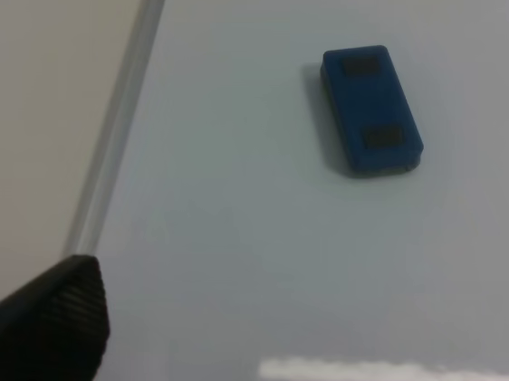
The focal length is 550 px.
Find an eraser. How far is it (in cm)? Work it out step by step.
Pixel: (370, 110)
Edge pixels: (335, 121), (405, 99)
Size in pixels = √((405 − 335)² + (121 − 99)²) = 73 px
Actual size ≈ 5.8 cm
Depth = focal length × actual size / size in pixels = 550 × 5.8 / 73 = 43.7 cm
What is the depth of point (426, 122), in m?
0.45
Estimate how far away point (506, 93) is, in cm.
46.9
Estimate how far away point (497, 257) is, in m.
0.40
